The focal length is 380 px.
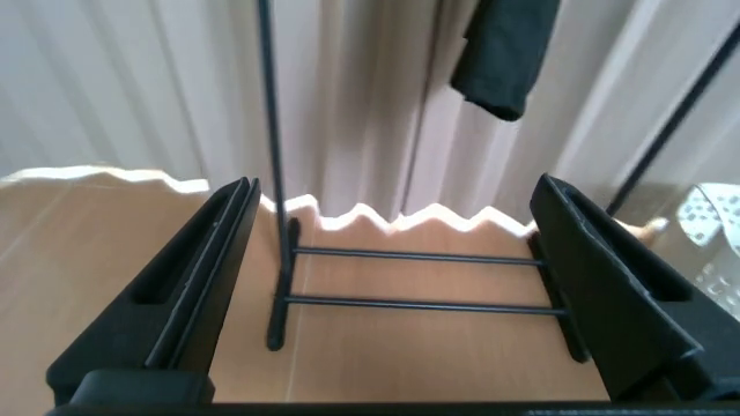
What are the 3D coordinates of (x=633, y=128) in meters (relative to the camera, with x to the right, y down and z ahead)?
(0.752, -0.222, 1.055)

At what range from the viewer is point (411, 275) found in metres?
1.12

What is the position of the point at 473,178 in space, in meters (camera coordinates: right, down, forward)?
(0.329, -0.090, 1.159)

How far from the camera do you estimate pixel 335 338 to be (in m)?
0.96

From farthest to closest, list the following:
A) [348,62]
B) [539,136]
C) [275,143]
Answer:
[539,136] > [348,62] > [275,143]

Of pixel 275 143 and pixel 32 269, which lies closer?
pixel 275 143

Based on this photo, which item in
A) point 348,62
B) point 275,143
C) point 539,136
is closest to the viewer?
point 275,143

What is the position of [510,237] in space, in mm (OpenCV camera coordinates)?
(485, 100, 1269)

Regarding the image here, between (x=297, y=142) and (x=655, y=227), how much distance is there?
1237 millimetres

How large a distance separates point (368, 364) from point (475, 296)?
0.37 m

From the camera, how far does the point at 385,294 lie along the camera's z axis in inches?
42.01

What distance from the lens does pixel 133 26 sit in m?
0.92

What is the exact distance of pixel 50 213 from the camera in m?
1.21

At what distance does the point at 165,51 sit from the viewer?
3.113 feet

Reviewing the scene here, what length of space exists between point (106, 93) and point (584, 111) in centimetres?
133.9

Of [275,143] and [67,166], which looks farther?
[67,166]

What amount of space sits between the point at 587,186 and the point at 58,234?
1673 millimetres

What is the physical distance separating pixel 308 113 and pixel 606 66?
30.73 inches

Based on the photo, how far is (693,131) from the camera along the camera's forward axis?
1.06 metres

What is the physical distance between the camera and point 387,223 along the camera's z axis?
1267 millimetres

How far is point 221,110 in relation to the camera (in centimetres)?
105.3

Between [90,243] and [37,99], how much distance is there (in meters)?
0.44

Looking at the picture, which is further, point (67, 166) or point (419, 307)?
point (67, 166)
